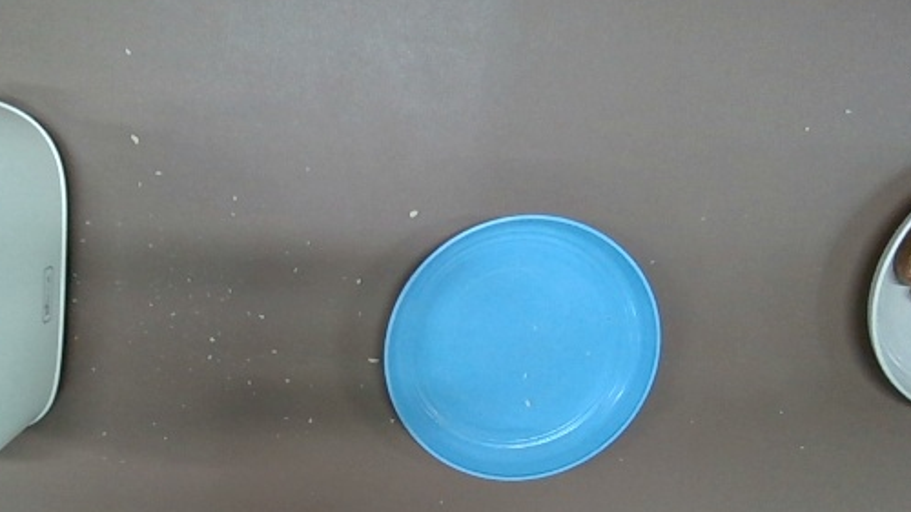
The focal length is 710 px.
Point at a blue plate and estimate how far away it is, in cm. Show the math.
Pixel: (523, 328)
Edge pixels: (424, 445), (620, 249)
Apparent size = sqrt((620 - 424)^2 + (445 - 249)^2) = 277 px
Physical size ≈ 19.8 cm
Distance = focal length * physical size / apparent size = 710 * 19.8 / 277 = 50.8 cm
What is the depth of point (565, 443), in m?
0.543
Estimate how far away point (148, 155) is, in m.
0.482
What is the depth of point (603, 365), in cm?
52.7
